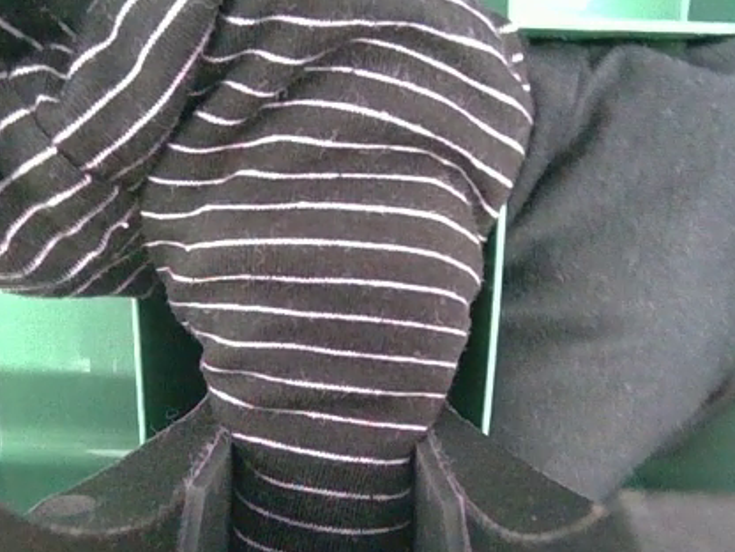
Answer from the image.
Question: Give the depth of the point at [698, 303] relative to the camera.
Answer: 0.135m

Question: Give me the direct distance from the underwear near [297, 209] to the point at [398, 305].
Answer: 0.019m

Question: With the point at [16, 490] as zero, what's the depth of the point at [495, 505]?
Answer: -0.103m

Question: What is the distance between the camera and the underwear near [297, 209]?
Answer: 0.096m

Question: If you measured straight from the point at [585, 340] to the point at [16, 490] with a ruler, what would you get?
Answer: 0.147m

